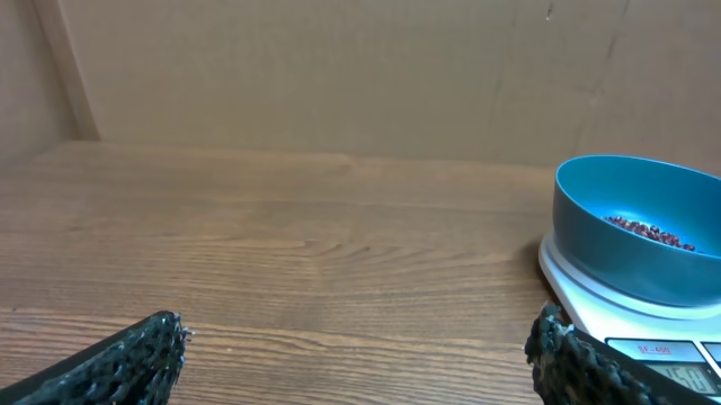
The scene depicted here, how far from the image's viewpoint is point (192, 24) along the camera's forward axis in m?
0.54

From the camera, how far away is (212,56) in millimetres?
563

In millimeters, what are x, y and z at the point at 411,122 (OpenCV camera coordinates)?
(80, -132, 593)

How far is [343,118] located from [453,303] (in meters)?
0.37

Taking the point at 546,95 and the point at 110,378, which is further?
the point at 546,95

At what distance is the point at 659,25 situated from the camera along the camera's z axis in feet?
1.64

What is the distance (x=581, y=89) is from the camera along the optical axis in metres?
0.55

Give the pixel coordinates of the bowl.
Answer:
[642, 225]

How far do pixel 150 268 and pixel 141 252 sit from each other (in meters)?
0.03

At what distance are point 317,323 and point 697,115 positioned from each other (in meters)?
0.65

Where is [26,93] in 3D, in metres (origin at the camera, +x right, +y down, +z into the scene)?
(-0.517, -0.169, 0.559)

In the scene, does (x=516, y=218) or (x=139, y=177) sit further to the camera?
(x=139, y=177)

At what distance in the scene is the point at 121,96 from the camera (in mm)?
605

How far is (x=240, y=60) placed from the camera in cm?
56.3

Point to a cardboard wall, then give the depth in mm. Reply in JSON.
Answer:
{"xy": [337, 68], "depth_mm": 559}

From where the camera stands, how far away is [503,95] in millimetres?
562

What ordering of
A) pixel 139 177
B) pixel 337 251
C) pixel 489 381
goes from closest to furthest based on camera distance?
pixel 489 381 < pixel 337 251 < pixel 139 177

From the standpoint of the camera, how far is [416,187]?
0.53 metres

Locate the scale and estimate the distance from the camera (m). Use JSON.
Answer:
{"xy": [631, 309], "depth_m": 0.292}

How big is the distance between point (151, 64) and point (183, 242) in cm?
34.5
